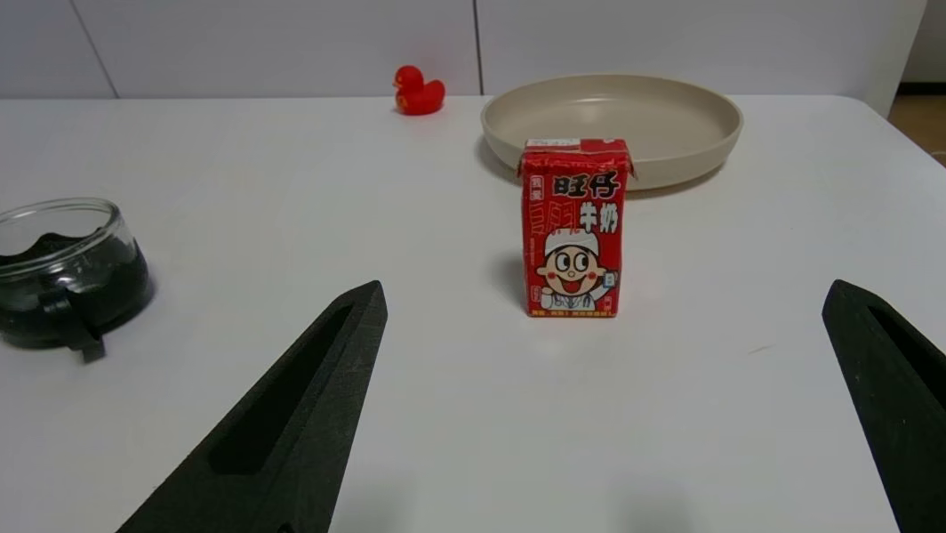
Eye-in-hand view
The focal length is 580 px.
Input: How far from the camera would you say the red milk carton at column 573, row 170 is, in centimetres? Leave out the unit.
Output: 26.5
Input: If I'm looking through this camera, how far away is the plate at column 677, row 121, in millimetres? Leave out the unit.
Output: 532
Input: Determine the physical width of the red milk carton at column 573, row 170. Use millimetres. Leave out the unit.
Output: 48
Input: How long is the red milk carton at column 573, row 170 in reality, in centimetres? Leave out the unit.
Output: 9.1
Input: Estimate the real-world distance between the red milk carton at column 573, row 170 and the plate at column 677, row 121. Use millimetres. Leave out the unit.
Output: 310
